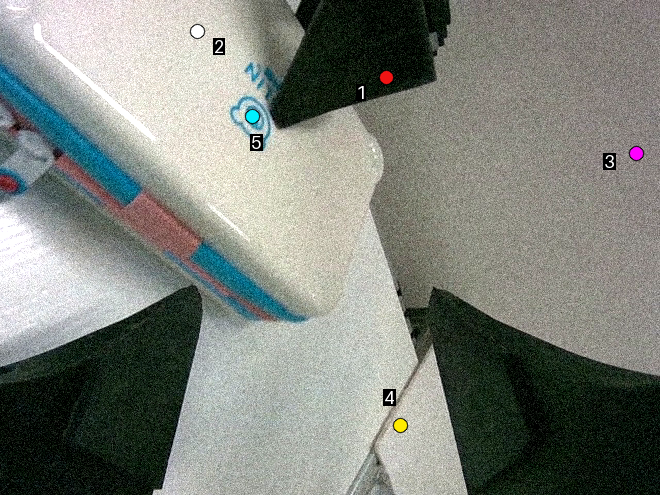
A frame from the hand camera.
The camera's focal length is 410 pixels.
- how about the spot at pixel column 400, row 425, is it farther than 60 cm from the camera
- no
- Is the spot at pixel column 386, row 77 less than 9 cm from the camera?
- no
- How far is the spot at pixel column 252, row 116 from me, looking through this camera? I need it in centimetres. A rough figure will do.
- 19 cm
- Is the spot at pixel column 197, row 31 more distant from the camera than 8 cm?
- yes
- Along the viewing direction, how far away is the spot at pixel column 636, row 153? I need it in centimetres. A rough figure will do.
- 34 cm
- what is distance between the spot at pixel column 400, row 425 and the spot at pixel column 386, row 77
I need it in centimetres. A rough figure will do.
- 34 cm
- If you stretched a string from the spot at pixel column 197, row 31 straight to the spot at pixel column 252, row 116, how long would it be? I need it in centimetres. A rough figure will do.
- 4 cm
